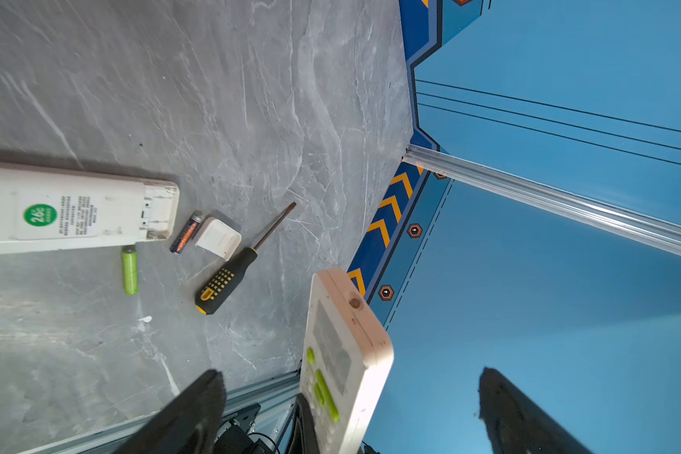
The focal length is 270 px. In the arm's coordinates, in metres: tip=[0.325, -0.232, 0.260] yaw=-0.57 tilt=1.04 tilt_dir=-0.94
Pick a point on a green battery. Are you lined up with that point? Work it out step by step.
Green battery: at (128, 251)
Where the gripper would land if lowered straight down: (59, 177)
Gap right in the image ≈ 0.006 m
Gap up in the image ≈ -0.079 m
Image right, in the arm's axes = (cos(yaw), sin(yaw)) = (cos(-0.57), sin(-0.57)) = (0.842, -0.540)
Image up, in the arm's axes = (-sin(yaw), cos(yaw)) = (0.540, 0.842)
Move = gap right · image right + gap up · image up = 0.006 · (0.842, -0.540) + (-0.079) · (0.540, 0.842) = (-0.038, -0.070) m
New position = tip + move = (0.325, -0.232) + (-0.038, -0.070) = (0.287, -0.302) m
Distance to move = √((-0.038)² + (-0.070)²) = 0.080 m
Lined up (within 0.02 m)? 0.080 ≥ 0.02, so no
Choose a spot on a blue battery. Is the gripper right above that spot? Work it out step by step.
Blue battery: at (192, 226)
Where the gripper would land if lowered straight down: (59, 177)
Gap right in the image ≈ 0.061 m
Gap up in the image ≈ -0.094 m
Image right, in the arm's axes = (cos(yaw), sin(yaw)) = (cos(-0.57), sin(-0.57)) = (0.842, -0.540)
Image up, in the arm's axes = (-sin(yaw), cos(yaw)) = (0.540, 0.842)
Move = gap right · image right + gap up · image up = 0.061 · (0.842, -0.540) + (-0.094) · (0.540, 0.842) = (0.001, -0.112) m
New position = tip + move = (0.325, -0.232) + (0.001, -0.112) = (0.326, -0.344) m
Distance to move = √(0.001² + (-0.112)²) = 0.112 m
Lined up (within 0.02 m)? 0.112 ≥ 0.02, so no
